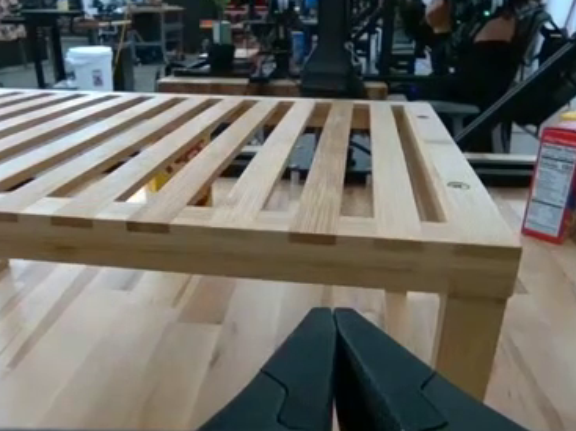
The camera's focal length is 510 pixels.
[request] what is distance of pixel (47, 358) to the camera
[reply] Approximately 36.4 cm
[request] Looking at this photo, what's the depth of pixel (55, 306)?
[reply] Approximately 42.9 cm
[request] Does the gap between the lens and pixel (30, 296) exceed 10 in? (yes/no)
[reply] Yes
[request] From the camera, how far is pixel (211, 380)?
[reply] Approximately 34.5 cm
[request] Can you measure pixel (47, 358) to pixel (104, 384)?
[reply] Approximately 5.7 cm
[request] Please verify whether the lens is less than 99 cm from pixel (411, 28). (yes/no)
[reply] No
